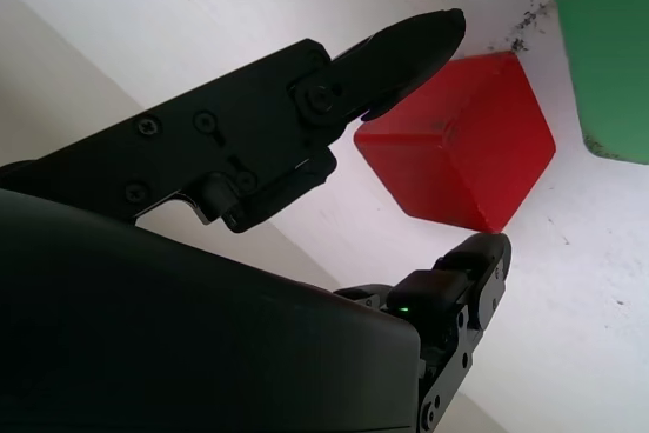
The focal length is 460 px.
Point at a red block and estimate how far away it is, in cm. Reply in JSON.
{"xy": [466, 147], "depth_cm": 14.9}
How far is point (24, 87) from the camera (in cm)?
63.6
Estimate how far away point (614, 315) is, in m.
0.257
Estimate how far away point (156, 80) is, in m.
0.481
